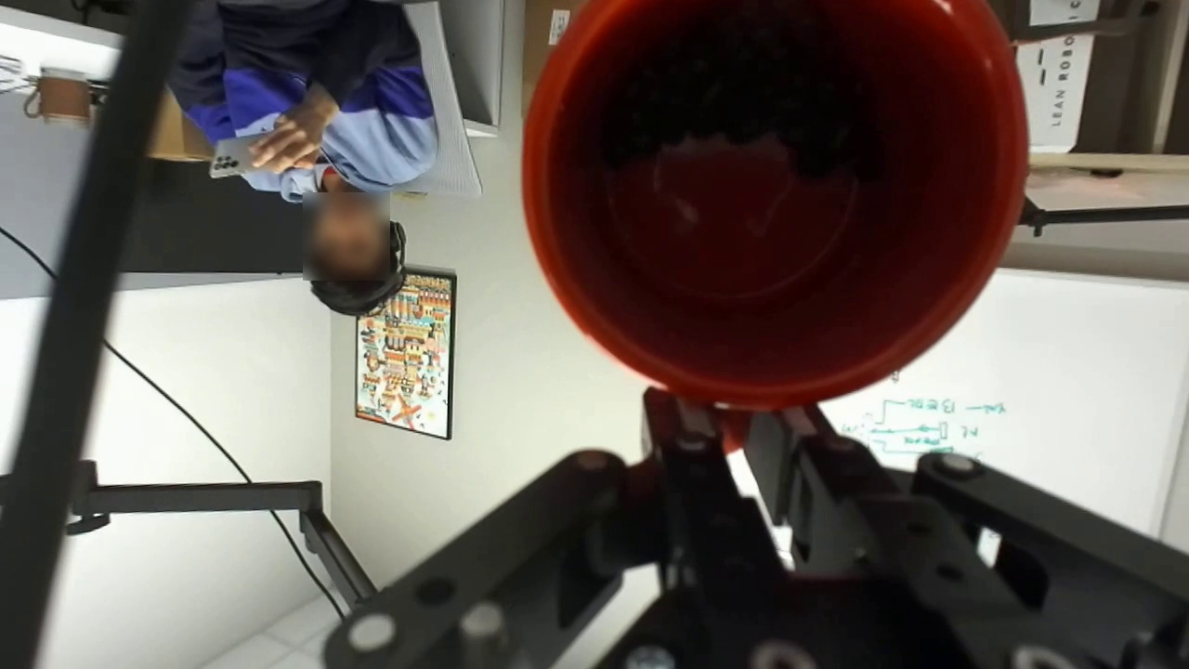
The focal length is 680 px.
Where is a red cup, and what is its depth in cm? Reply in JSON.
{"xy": [765, 300], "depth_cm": 18.2}
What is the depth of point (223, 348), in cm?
231.3
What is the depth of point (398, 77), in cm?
121.6
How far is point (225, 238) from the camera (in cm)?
213.0
